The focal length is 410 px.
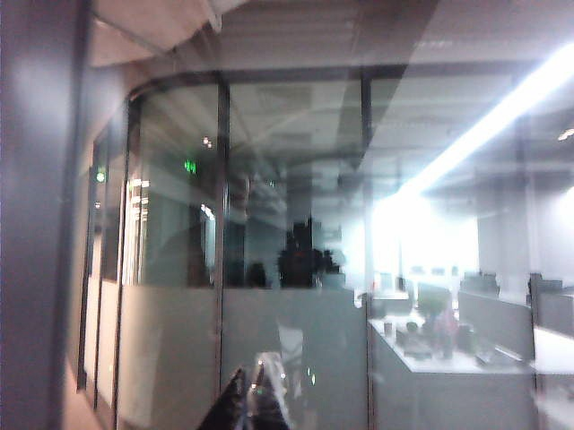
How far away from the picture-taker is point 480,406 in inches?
54.75

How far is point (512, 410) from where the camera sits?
1.370m

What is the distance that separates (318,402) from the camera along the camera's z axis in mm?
1473
